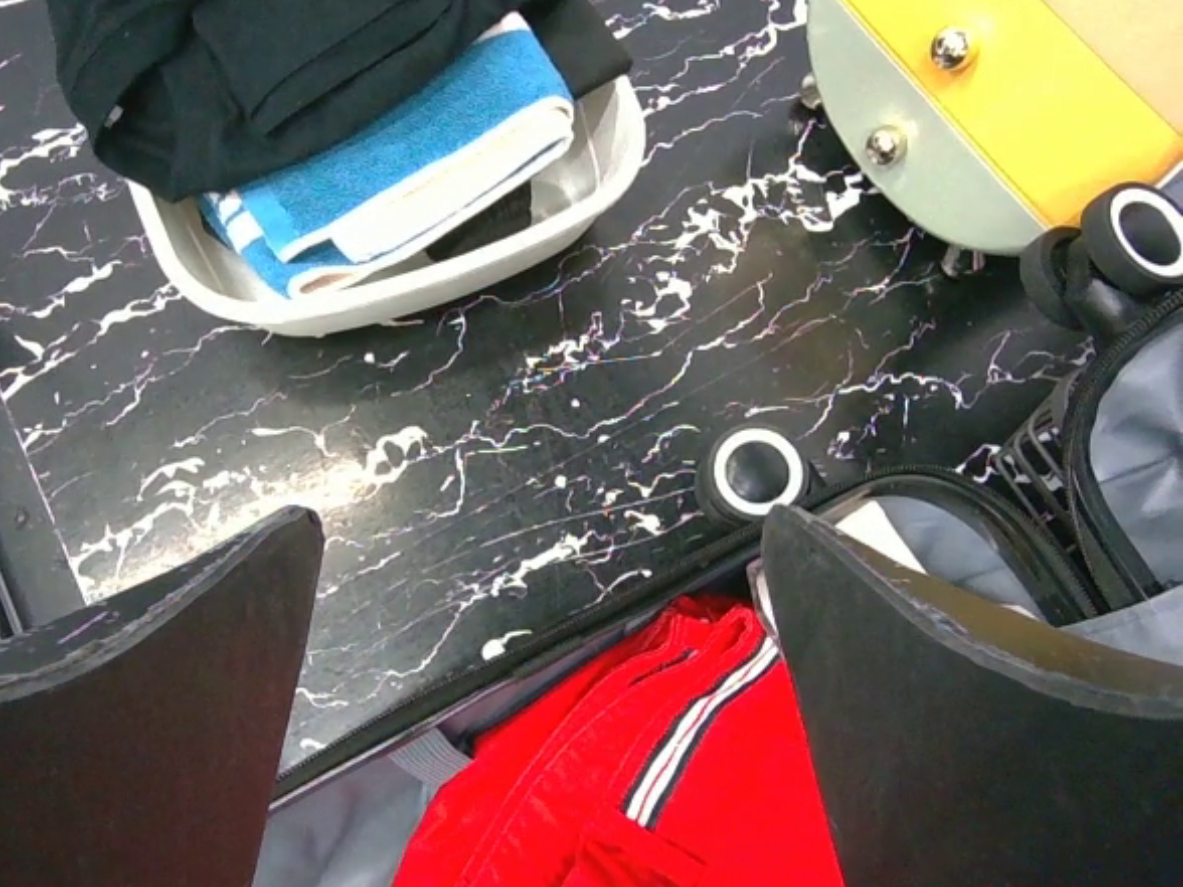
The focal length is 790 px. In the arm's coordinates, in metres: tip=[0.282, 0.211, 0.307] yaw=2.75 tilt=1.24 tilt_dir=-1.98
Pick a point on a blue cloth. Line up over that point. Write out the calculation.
Blue cloth: at (505, 73)
Where the gripper would land: (510, 658)
Error right in the image ≈ -0.009 m
Error up in the image ≈ 0.272 m
Image right, in the arm's axes = (cos(yaw), sin(yaw)) = (cos(2.75), sin(2.75)) = (-0.924, 0.382)
Image up, in the arm's axes = (-sin(yaw), cos(yaw)) = (-0.382, -0.924)
Move = error right × image right + error up × image up = -0.009 × (-0.924, 0.382) + 0.272 × (-0.382, -0.924) = (-0.096, -0.255) m
New position = tip + move = (0.282, 0.211) + (-0.096, -0.255) = (0.186, -0.044) m
Distance to move = √((-0.096)² + (-0.255)²) = 0.272 m
Lined up before moving (within 0.02 m)? 0.272 ≥ 0.02, so no
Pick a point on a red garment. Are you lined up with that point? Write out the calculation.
Red garment: at (652, 779)
Where the gripper would land: (510, 658)
Error right in the image ≈ 0.065 m
Error up in the image ≈ -0.058 m
Image right, in the arm's axes = (cos(yaw), sin(yaw)) = (cos(2.75), sin(2.75)) = (-0.924, 0.382)
Image up, in the arm's axes = (-sin(yaw), cos(yaw)) = (-0.382, -0.924)
Move = error right × image right + error up × image up = 0.065 × (-0.924, 0.382) + (-0.058) × (-0.382, -0.924) = (-0.038, 0.078) m
New position = tip + move = (0.282, 0.211) + (-0.038, 0.078) = (0.244, 0.289) m
Distance to move = √((-0.038)² + 0.078²) = 0.087 m
Lined up (within 0.02 m)? 0.087 ≥ 0.02, so no
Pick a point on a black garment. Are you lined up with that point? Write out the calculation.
Black garment: at (568, 25)
Where the gripper would land: (510, 658)
Error right in the image ≈ 0.026 m
Error up in the image ≈ 0.325 m
Image right, in the arm's axes = (cos(yaw), sin(yaw)) = (cos(2.75), sin(2.75)) = (-0.924, 0.382)
Image up, in the arm's axes = (-sin(yaw), cos(yaw)) = (-0.382, -0.924)
Move = error right × image right + error up × image up = 0.026 × (-0.924, 0.382) + 0.325 × (-0.382, -0.924) = (-0.148, -0.290) m
New position = tip + move = (0.282, 0.211) + (-0.148, -0.290) = (0.134, -0.079) m
Distance to move = √((-0.148)² + (-0.290)²) = 0.326 m
Lined up (within 0.02 m)? 0.326 ≥ 0.02, so no
